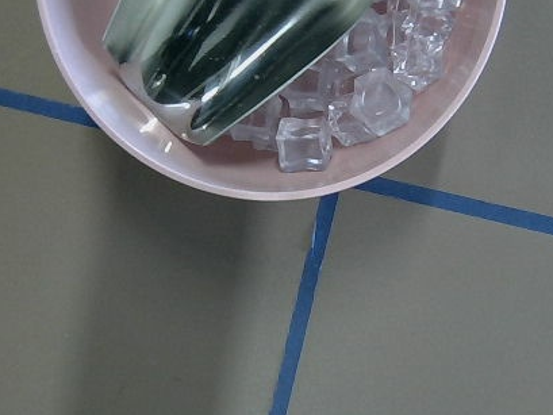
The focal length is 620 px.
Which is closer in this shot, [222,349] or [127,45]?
[127,45]

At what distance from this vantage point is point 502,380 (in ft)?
1.173

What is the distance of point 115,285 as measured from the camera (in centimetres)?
37.7

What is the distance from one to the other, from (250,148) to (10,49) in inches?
6.45

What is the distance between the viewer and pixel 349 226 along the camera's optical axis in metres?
0.361

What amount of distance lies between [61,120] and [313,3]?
17.9cm

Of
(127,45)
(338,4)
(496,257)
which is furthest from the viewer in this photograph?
(496,257)

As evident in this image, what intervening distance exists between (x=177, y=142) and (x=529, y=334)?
0.744 ft

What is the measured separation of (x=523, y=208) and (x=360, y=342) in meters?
0.123

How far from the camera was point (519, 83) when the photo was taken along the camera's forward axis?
34.8 cm

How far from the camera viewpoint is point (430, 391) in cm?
36.2

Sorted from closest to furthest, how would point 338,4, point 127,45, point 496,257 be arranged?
point 338,4 < point 127,45 < point 496,257

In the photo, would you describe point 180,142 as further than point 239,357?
No

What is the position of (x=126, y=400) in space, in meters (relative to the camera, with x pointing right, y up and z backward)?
(-0.089, -0.116, -0.380)

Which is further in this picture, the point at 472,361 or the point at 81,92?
the point at 472,361

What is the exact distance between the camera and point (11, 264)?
38.3cm

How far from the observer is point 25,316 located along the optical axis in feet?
1.259

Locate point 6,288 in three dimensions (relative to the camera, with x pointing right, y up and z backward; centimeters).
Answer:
(-16.0, -4.8, -38.4)

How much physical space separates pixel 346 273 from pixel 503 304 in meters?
0.093

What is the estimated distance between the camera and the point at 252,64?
0.288 meters

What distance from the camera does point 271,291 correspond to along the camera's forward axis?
368mm

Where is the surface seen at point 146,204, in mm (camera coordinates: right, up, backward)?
(-76, 2, -373)

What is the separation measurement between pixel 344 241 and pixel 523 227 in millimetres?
104
